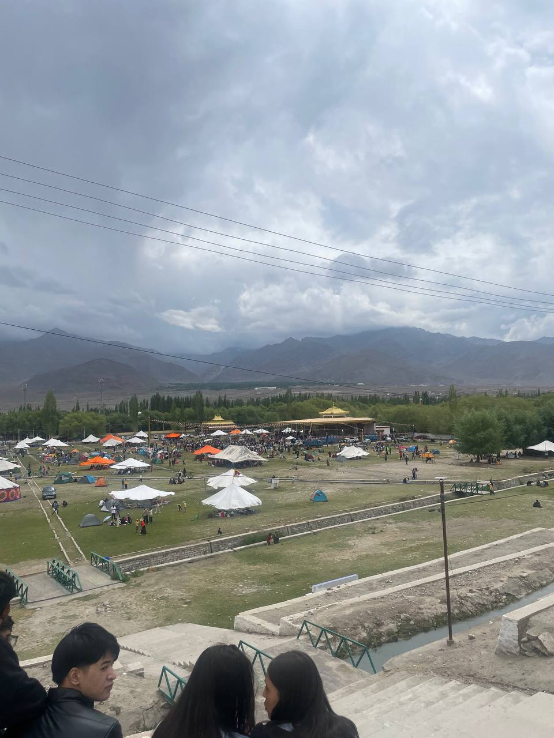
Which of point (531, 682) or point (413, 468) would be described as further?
point (413, 468)

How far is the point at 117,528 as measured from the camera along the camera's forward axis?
27484mm

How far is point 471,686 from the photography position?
29.1ft

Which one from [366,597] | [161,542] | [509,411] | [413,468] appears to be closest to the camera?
[366,597]

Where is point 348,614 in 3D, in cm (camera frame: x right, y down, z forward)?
(195, 669, 1348)

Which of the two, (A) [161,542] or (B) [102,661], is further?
(A) [161,542]

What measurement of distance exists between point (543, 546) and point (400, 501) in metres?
12.1

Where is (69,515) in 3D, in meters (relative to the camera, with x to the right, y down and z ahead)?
(-12.86, 9.07, 30.77)

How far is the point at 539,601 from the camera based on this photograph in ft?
37.8

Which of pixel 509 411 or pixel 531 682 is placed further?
pixel 509 411

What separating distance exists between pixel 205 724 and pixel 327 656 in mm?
9593

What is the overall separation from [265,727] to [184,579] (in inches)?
711

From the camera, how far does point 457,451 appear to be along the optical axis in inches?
2127

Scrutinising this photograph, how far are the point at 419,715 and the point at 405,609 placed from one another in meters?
7.11

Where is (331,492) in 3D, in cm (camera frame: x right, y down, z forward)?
(396, 896, 3606)

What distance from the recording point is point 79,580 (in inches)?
748

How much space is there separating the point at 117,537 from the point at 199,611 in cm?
1120

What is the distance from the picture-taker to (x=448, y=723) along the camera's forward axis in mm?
7223

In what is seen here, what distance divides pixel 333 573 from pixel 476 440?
3628 centimetres

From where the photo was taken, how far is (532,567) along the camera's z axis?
58.0 ft

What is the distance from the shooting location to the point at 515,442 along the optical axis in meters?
57.4

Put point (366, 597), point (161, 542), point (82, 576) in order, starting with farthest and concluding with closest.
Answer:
point (161, 542) → point (82, 576) → point (366, 597)

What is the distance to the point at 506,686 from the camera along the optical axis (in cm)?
948
